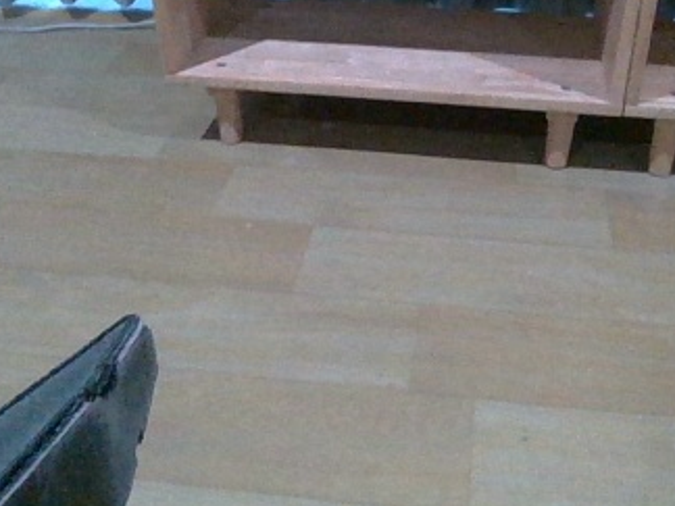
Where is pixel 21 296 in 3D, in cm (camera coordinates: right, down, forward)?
(-33.5, 4.5, 92.2)

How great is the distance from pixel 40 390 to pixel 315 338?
772 millimetres

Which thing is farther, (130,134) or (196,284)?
(130,134)

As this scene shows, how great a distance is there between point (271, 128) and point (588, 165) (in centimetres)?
45.2

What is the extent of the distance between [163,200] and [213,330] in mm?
254

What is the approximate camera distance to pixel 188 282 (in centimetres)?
93.2

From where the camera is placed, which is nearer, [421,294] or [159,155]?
[421,294]

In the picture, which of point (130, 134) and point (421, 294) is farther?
point (130, 134)

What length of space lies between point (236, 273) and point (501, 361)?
308 mm

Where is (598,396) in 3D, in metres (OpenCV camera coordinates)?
(0.246, 0.135, 0.777)

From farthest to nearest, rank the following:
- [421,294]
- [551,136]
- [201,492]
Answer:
[551,136] > [421,294] > [201,492]

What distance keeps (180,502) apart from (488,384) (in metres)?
0.296

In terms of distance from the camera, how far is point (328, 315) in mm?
881

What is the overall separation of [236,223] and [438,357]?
1.048 feet

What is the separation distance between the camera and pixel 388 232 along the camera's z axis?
0.994m

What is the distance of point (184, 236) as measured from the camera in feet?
3.274

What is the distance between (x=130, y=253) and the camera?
97.5 cm

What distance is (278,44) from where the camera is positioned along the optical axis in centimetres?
121.0

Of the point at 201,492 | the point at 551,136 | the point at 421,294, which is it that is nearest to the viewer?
the point at 201,492

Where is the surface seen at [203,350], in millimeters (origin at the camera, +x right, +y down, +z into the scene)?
(-131, 95, 846)

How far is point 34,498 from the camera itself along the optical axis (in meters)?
0.079

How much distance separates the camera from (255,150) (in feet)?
3.798

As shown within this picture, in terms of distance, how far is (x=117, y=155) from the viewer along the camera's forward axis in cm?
115.0
